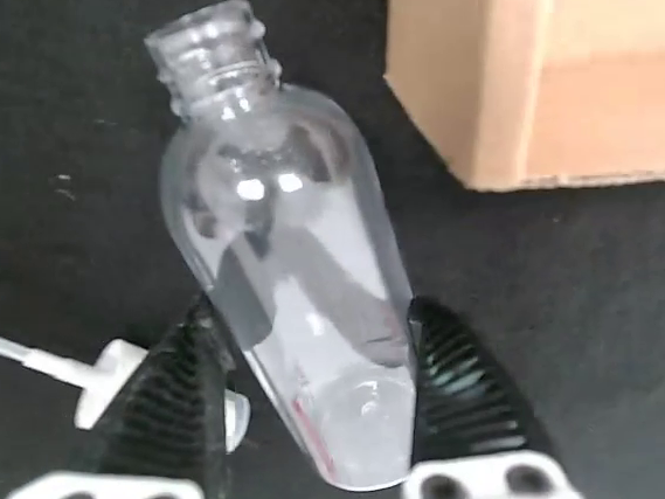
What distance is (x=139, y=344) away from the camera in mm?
144

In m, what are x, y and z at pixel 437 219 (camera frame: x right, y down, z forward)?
(0.027, -0.008, 0.136)

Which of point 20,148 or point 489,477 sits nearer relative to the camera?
point 489,477

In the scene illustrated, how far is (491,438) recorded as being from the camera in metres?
0.09

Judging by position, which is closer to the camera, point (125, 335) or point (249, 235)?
point (249, 235)

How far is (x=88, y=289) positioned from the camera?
0.435 ft

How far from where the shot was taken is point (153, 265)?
132mm

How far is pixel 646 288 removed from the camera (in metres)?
0.16

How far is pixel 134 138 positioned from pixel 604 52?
0.10 meters

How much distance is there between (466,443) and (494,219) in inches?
2.70

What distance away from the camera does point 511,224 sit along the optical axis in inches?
5.54

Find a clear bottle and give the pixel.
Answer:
(277, 224)

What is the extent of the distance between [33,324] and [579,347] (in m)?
0.16

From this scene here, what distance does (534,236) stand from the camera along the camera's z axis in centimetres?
14.4

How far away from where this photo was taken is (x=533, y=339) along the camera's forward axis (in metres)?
0.17

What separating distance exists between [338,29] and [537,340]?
0.373ft

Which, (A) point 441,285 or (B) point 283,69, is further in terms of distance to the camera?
(A) point 441,285

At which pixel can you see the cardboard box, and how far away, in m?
[558, 74], 0.112 m

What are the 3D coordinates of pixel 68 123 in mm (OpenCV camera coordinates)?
(-54, -26, 110)
